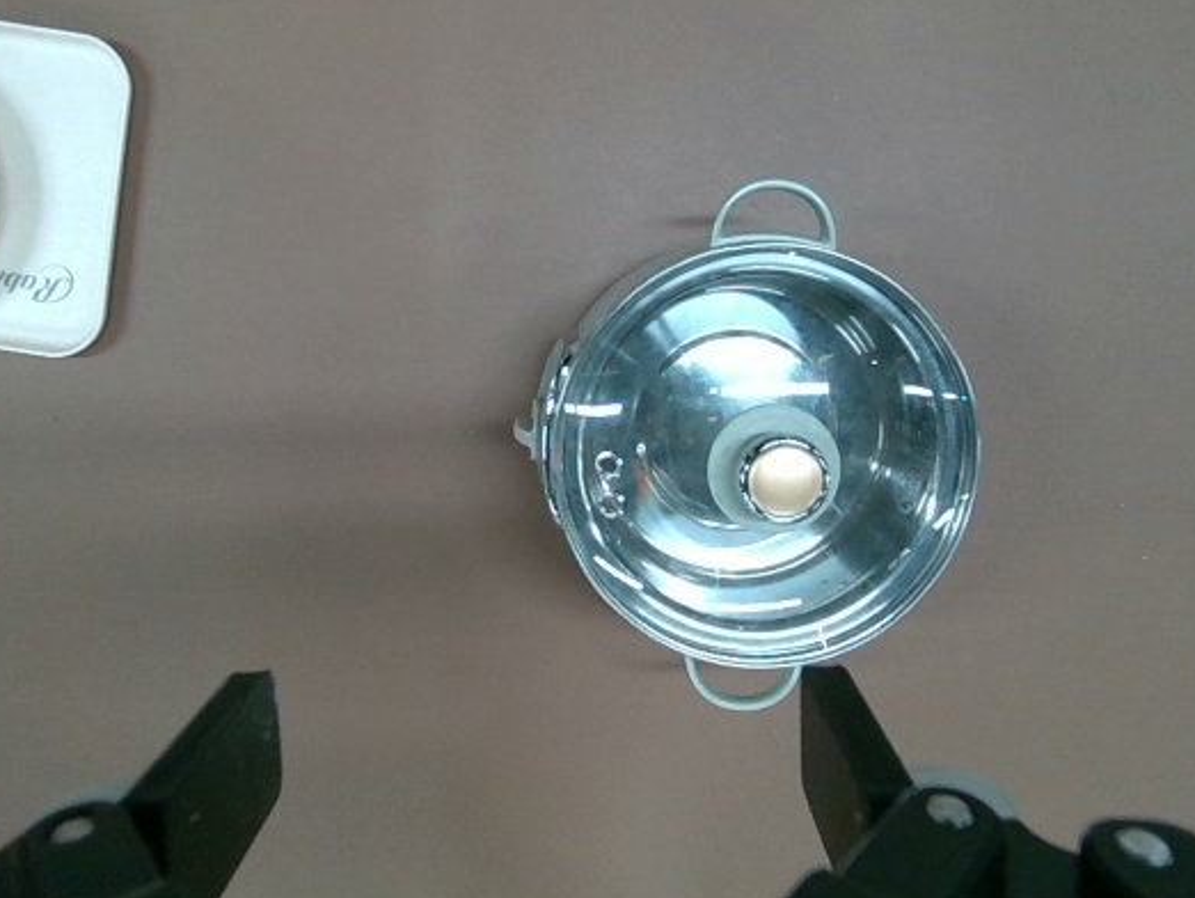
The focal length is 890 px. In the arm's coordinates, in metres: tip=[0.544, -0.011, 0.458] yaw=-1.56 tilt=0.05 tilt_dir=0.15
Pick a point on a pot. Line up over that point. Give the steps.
Pot: at (747, 436)
Spot straight below the gripper: (579, 427)
Offset right in the image: about 0.088 m
Offset up in the image: about 0.001 m
Image right, in the arm's axes = (cos(yaw), sin(yaw)) = (cos(-1.56), sin(-1.56)) = (0.011, -1.000)
Image up, in the arm's axes = (-sin(yaw), cos(yaw)) = (1.000, 0.011)
Move = offset right * image right + offset up * image up = 0.088 * (0.011, -1.000) + 0.001 * (1.000, 0.011) = (0.002, -0.088) m
New position = tip + move = (0.544, -0.011) + (0.002, -0.088) = (0.546, -0.099) m
Distance to move = sqrt(0.002^2 + (-0.088)^2) = 0.088 m
Already lined up (within 0.02 m)? 0.088 >= 0.02, so no
